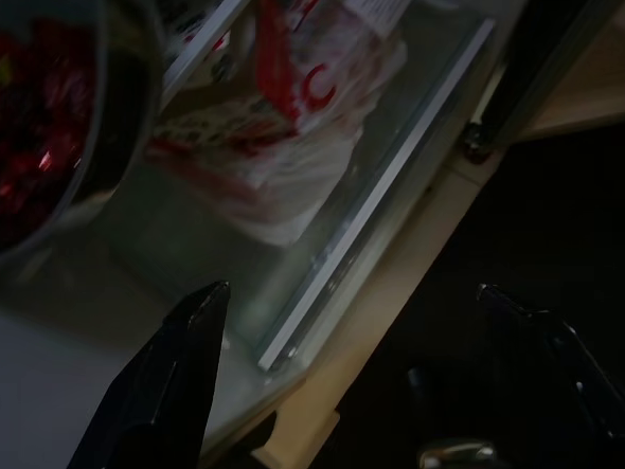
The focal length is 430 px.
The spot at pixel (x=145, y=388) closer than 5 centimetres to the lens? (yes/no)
no
